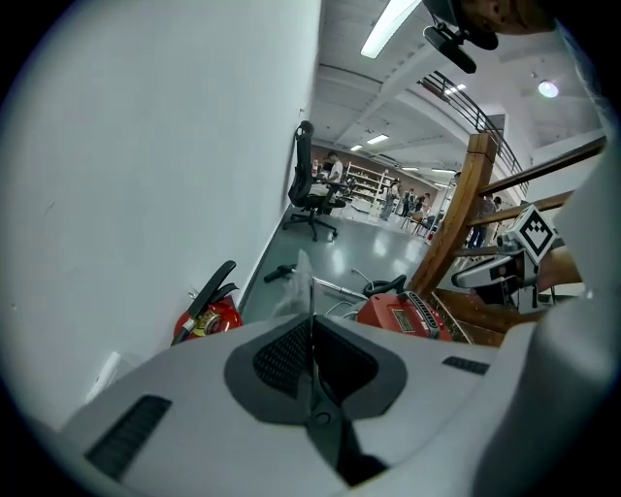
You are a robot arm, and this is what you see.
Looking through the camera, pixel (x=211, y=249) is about 33.5 centimeters away.
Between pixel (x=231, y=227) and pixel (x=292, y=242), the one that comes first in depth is pixel (x=231, y=227).
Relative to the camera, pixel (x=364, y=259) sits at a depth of 141.1 centimeters.
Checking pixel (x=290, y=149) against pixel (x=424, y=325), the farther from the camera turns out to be pixel (x=290, y=149).
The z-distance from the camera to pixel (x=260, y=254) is 91.9 centimeters.
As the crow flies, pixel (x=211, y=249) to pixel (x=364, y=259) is 134.6 centimeters.
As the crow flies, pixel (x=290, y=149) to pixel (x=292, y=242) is 90.2 centimeters.
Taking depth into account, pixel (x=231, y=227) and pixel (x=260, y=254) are 50.2 centimeters apart.
